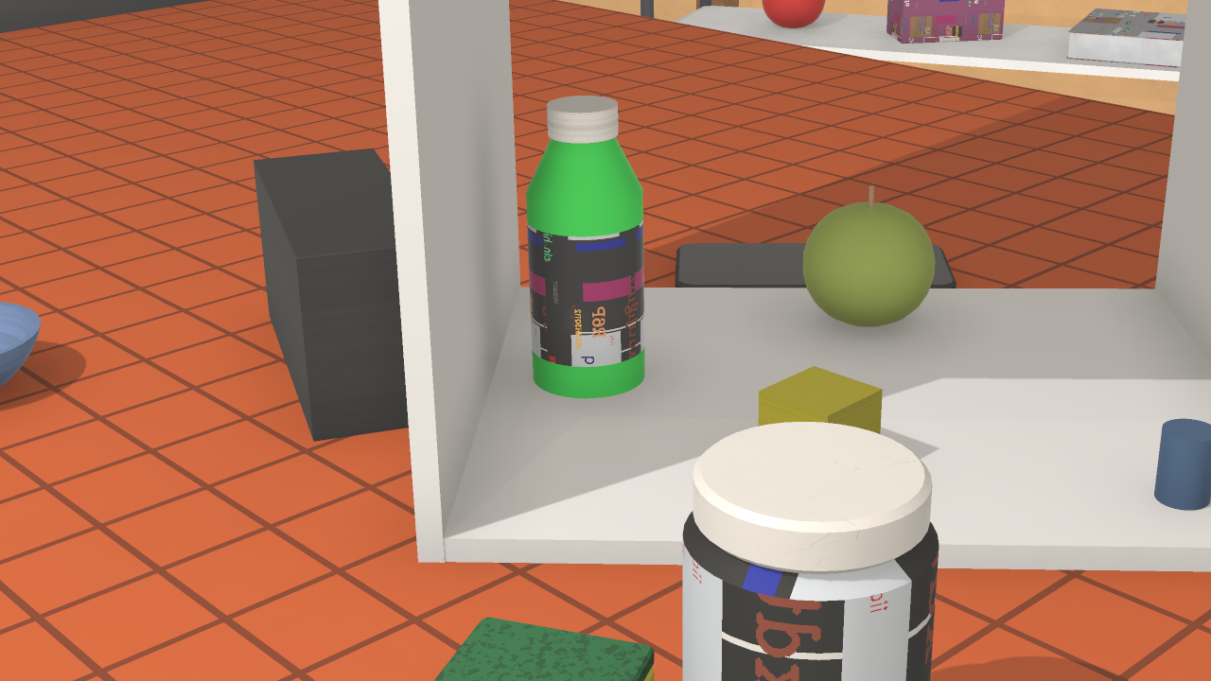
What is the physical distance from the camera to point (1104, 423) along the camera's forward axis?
0.680 meters

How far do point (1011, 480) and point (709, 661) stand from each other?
23.8 cm

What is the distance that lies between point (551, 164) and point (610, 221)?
3.5 cm

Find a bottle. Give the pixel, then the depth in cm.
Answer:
(586, 255), 68.9 cm

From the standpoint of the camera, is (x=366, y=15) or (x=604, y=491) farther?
(x=366, y=15)

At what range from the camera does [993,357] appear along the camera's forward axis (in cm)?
74.7

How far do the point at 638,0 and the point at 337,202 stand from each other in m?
3.088

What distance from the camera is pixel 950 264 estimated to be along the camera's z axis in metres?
0.894

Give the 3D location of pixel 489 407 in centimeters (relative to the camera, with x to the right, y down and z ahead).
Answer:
(-5.0, 2.9, 70.7)

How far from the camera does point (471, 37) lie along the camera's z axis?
666 mm

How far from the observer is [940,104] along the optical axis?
1223 mm

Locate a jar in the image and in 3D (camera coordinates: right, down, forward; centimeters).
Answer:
[809,558], at (5.1, 5.5, 41.2)

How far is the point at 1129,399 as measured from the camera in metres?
0.702

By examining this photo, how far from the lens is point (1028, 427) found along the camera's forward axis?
0.677 m

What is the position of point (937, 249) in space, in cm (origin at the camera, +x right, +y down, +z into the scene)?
(18.1, -5.0, 89.3)

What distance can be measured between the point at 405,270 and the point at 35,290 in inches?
15.80

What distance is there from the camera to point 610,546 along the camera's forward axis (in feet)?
1.958

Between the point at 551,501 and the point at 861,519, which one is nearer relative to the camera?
the point at 861,519

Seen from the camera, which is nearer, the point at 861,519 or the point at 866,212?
the point at 861,519
